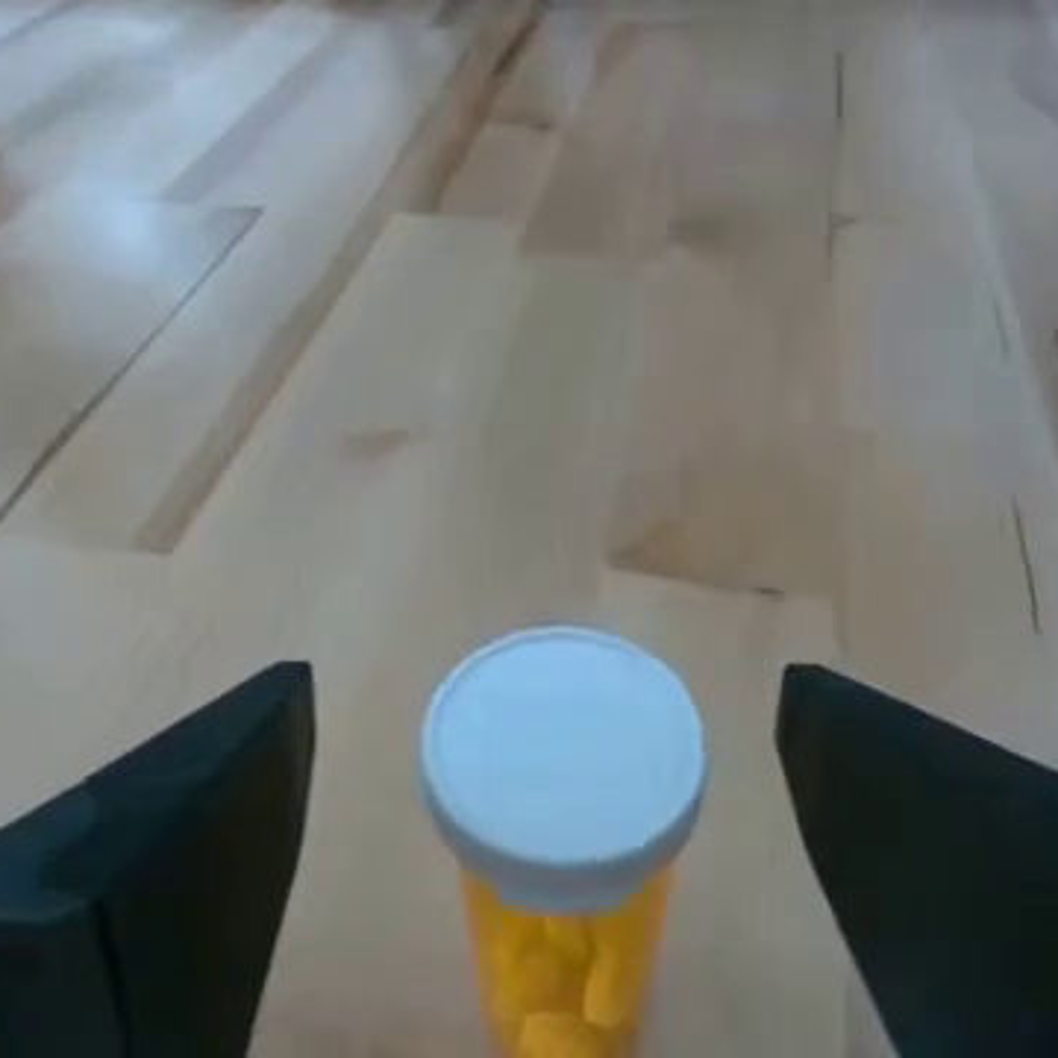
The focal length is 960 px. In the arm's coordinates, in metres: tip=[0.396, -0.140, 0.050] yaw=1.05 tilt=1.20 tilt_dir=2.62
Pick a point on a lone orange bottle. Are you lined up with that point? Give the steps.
Lone orange bottle: pixel (562, 833)
Where the gripper would land if lowered straight down: (531, 899)
Error right in the picture: about -0.001 m
Error up in the picture: about -0.026 m, ignoring height (the point only appears above the landing spot because of the viewpoint)
Picture right, in the arm's axes = (cos(yaw), sin(yaw)) = (cos(1.05), sin(1.05)) = (0.498, 0.867)
Picture up, in the arm's axes = (-sin(yaw), cos(yaw)) = (-0.867, 0.498)
Move = error right * picture right + error up * picture up = -0.001 * (0.498, 0.867) + (-0.026) * (-0.867, 0.498) = (0.022, -0.014) m
Goal = tip + move = (0.396, -0.140) + (0.022, -0.014) = (0.418, -0.154) m
Length of the move = sqrt(0.022^2 + (-0.014)^2) = 0.026 m
Lined up (within 0.02 m)? 0.026 >= 0.02, so no
